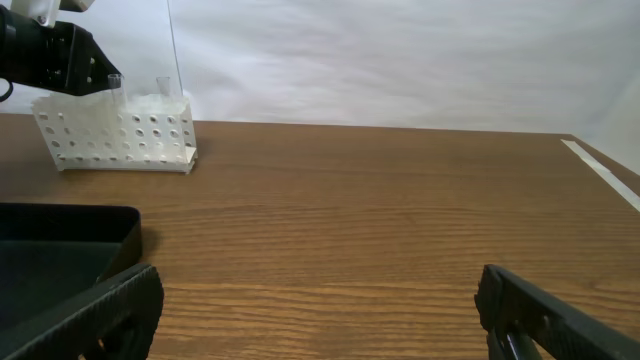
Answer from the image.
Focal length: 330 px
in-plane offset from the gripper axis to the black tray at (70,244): left 26 cm, then down 14 cm
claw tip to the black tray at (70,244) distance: 34 cm
